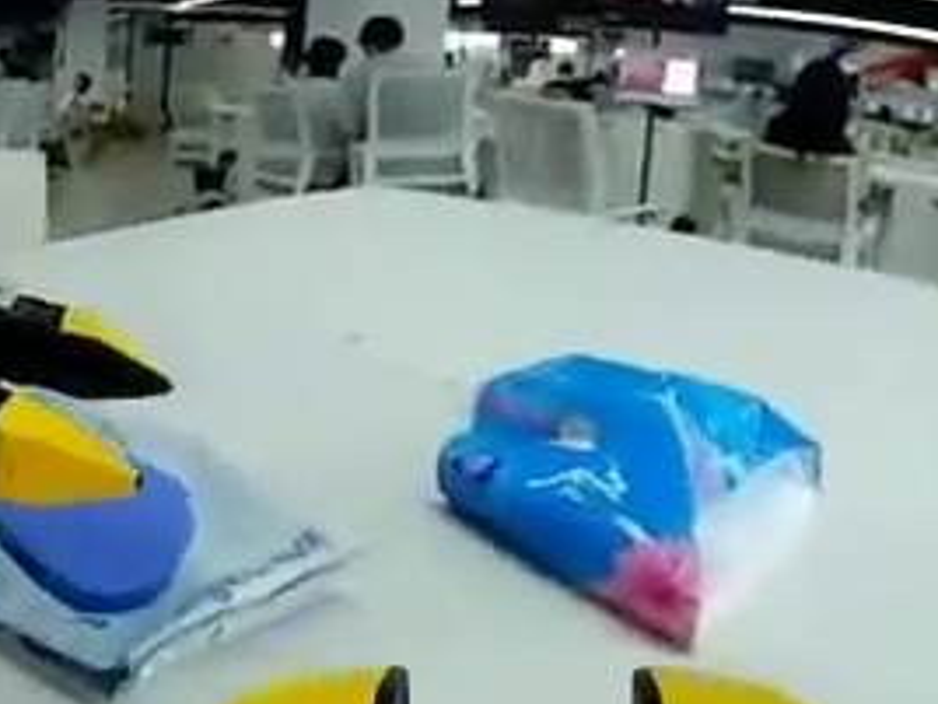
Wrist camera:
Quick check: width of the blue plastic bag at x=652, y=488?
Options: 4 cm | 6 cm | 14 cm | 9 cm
9 cm
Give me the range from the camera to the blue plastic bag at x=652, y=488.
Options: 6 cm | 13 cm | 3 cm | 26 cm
26 cm
